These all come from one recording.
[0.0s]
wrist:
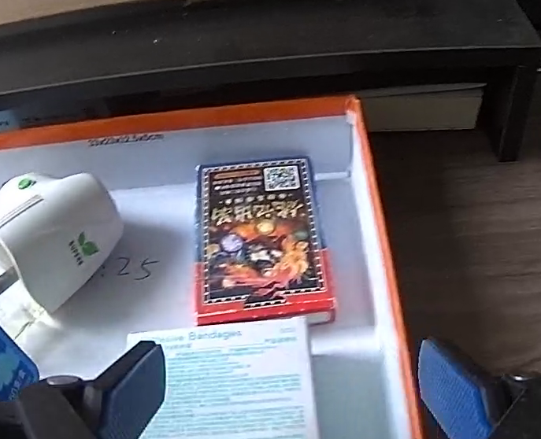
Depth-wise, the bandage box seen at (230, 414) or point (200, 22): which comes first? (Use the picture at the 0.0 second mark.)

The bandage box seen at (230, 414), I think.

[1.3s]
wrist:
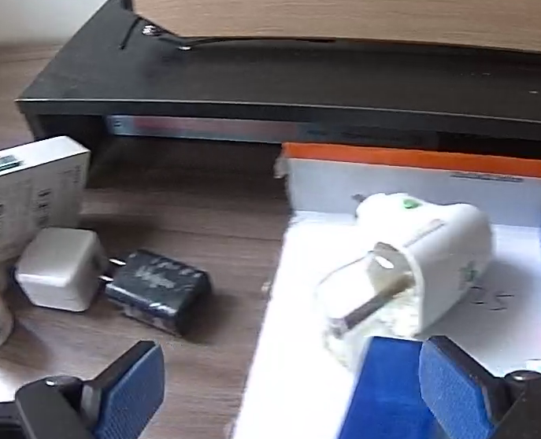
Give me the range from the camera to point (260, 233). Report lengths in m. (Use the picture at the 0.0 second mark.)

It's 0.259 m away.

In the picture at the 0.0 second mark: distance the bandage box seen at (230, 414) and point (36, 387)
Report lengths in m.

0.111 m or so.

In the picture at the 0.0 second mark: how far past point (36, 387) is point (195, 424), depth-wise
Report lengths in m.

Roughly 0.099 m farther from the camera.

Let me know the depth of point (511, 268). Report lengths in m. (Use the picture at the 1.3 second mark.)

0.292 m or so.

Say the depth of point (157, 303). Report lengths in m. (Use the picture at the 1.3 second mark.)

Around 0.286 m.

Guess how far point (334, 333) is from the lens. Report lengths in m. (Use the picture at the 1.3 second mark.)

I'd estimate 0.253 m.

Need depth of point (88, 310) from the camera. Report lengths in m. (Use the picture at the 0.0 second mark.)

The depth is 0.263 m.

